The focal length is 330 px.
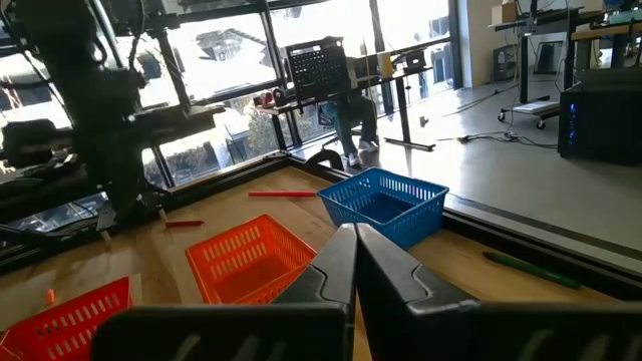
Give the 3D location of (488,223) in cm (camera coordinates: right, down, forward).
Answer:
(19.1, 5.0, 38.7)

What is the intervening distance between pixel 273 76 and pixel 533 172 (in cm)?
273.4

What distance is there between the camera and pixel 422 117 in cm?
410.9

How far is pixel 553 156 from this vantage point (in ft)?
8.021

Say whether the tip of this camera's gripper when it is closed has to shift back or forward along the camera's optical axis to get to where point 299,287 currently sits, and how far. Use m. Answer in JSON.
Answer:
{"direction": "back", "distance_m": 0.045}

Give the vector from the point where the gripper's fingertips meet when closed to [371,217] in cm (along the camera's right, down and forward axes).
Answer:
(5.4, 3.4, 37.5)

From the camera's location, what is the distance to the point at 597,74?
7.398 ft

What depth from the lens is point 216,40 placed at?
3.318 metres

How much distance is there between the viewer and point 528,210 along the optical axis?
6.182 feet

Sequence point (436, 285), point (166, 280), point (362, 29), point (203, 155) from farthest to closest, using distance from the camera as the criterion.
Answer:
point (362, 29) > point (203, 155) > point (166, 280) > point (436, 285)

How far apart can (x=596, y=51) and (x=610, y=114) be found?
41.21 inches

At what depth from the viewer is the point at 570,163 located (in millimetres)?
2288

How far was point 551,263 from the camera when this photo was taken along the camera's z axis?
1.039 ft

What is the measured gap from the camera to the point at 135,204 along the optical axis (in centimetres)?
66.9

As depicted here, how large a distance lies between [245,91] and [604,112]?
312.0cm

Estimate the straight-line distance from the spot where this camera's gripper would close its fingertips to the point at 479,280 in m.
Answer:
0.273

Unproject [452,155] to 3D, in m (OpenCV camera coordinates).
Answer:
(1.113, -0.229, 2.897)

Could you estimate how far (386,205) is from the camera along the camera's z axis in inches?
19.69

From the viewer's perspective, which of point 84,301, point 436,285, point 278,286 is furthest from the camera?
point 84,301

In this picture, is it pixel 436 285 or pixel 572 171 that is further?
pixel 572 171

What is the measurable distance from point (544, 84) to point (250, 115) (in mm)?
3579

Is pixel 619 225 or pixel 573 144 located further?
pixel 573 144

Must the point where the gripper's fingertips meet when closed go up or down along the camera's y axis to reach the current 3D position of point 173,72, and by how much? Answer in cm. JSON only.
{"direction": "up", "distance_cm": 49.1}

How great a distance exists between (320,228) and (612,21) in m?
3.117

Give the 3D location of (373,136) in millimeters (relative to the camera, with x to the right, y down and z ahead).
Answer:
(433, -427, 3107)

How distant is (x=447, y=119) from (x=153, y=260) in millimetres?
3956
